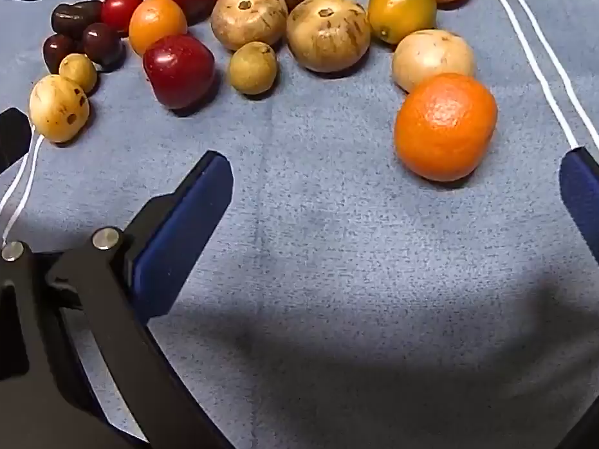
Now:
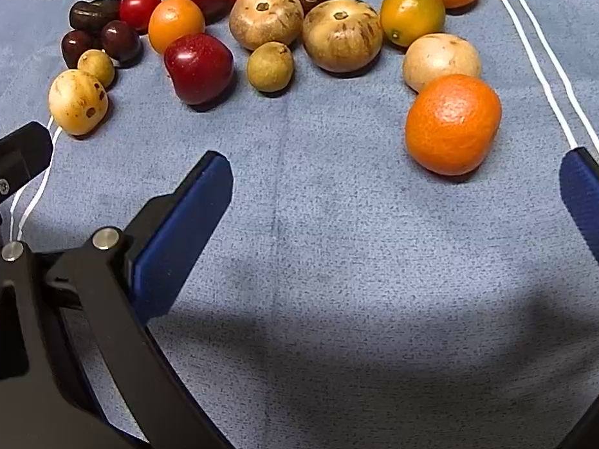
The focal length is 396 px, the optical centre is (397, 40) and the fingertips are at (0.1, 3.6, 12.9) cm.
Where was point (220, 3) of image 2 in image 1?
[203, 2]
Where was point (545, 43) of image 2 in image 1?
[542, 38]
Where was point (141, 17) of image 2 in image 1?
[122, 18]
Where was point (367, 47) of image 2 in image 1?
[354, 45]
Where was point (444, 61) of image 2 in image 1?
[435, 59]
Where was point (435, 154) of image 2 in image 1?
[427, 159]
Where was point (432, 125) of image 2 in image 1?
[422, 128]
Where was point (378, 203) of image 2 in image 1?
[367, 211]
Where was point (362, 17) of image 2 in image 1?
[348, 14]
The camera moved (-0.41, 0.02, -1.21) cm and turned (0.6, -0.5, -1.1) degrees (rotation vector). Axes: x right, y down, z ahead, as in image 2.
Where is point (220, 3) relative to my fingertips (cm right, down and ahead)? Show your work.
Match in image 1: (203, 2)
Lens distortion: too large to triangulate
Estimated depth ≈ 24.7 cm
Right of the camera ≈ -11.9 cm
Down from the camera ≈ -2.5 cm
Offset = (right, down, depth) − fingertips = (-11.9, -2.5, 24.7) − (0.1, 3.6, 12.9) = (-12.0, -6.1, 11.8) cm
Would the fingertips close on that exact spot? no
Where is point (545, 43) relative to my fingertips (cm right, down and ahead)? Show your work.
Match in image 1: (542, 38)
Lens distortion: small
With the camera's turn undone = (542, 38) rotated by (-0.6, 0.5, 1.1) degrees = (546, 45)
Shift in y = 45 − 43 = 2 px, too small to triangulate
Estimated depth ≈ 24.3 cm
Right of the camera ≈ 9.6 cm
Down from the camera ≈ 0.2 cm
Offset = (right, down, depth) − fingertips = (9.6, 0.2, 24.3) − (0.1, 3.6, 12.9) = (9.5, -3.4, 11.4) cm
Would the fingertips close on that exact spot? no
